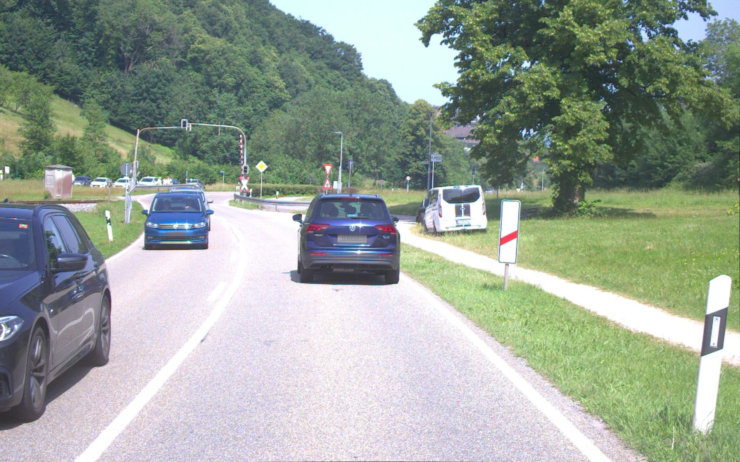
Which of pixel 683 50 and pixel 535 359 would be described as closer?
pixel 535 359

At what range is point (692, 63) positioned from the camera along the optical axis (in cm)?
6077

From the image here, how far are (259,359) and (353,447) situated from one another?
4503 millimetres

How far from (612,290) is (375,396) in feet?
47.5

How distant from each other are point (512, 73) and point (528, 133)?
2853mm

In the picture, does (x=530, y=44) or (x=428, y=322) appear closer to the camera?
(x=428, y=322)

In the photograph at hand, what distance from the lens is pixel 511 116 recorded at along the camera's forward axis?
6156 cm

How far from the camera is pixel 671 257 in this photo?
30347 millimetres

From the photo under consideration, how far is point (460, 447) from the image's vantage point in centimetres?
831

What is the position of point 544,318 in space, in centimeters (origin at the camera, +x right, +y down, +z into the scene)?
(225, 118, 1683)

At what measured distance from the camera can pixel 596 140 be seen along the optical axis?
56.9m

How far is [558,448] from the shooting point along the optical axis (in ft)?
27.3

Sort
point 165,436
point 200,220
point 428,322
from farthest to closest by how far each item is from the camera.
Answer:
point 200,220, point 428,322, point 165,436

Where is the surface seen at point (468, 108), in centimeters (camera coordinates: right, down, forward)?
(487, -566, 6385)

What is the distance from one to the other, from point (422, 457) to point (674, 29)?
59807mm

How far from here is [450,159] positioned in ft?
261

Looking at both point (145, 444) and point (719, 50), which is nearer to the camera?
point (145, 444)

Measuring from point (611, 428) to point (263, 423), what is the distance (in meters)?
2.41

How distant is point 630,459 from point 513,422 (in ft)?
4.83

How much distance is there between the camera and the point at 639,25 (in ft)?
191

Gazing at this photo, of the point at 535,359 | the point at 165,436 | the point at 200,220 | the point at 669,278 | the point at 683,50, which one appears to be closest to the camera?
the point at 165,436

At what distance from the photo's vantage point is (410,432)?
876cm

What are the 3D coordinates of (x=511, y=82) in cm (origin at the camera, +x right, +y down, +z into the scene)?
(691, -685, 6326)
